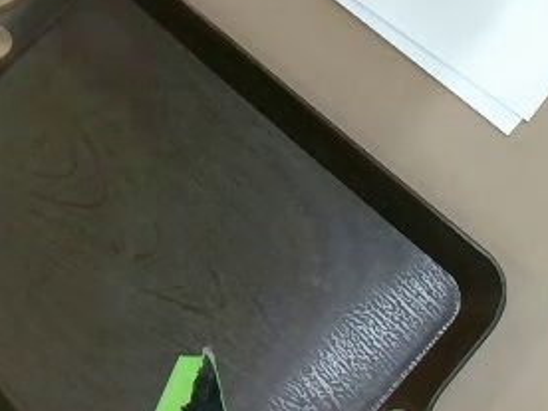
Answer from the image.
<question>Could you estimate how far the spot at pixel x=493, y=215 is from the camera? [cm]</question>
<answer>It's about 44 centimetres away.</answer>
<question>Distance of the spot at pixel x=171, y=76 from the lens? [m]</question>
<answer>Its depth is about 0.49 metres.</answer>
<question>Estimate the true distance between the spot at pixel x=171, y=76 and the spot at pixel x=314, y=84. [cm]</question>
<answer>Looks like 10 centimetres.</answer>
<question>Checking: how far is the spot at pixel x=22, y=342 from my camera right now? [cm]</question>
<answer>It's about 44 centimetres away.</answer>
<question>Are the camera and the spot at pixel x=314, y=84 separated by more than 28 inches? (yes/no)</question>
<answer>No</answer>
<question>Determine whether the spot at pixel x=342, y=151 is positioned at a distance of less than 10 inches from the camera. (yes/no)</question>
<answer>No</answer>
